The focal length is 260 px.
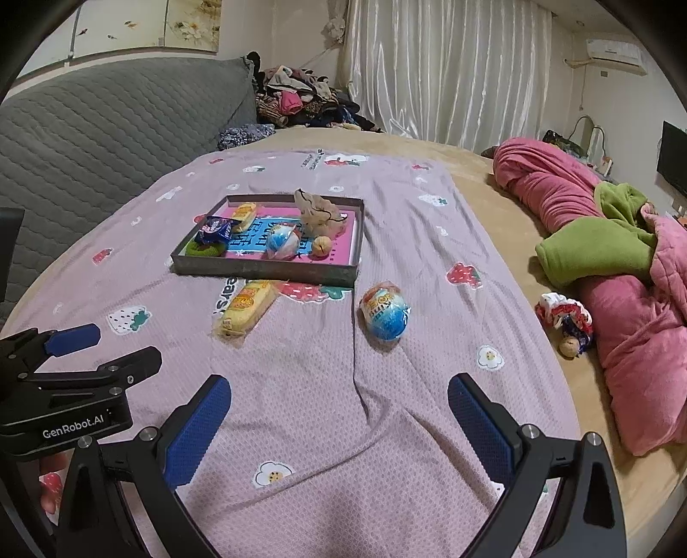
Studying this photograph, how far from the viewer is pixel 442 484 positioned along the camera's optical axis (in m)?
0.172

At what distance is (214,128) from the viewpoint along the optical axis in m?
1.034

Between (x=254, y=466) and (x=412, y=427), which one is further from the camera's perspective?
(x=412, y=427)

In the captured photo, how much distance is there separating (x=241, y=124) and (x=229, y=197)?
1205 millimetres

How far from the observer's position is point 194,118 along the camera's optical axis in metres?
0.874

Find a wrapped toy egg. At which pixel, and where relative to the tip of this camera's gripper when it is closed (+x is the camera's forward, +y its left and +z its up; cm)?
(385, 316), offset (13.7, -4.4, 1.9)

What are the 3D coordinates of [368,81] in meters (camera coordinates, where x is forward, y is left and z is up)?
(1.815, -0.249, 2.026)

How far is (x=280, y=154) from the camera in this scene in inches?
32.87

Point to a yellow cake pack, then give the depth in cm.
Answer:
[248, 307], 28.4 cm

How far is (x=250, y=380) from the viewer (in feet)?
0.789

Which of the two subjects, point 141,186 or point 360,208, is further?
point 141,186

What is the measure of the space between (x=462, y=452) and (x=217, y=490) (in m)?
0.213

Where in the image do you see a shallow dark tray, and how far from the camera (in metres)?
(262, 269), 0.364 metres

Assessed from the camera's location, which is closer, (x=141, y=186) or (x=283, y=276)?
(x=283, y=276)

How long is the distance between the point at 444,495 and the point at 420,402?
96 mm

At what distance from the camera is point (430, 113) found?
1.977 meters

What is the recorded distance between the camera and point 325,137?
1.193 m

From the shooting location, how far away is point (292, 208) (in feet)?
1.726

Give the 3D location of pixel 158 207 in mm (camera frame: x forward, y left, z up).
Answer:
(538, 478, 242)

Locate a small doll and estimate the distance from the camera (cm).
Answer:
(566, 322), 30.5 cm

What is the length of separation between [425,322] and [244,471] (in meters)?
0.254
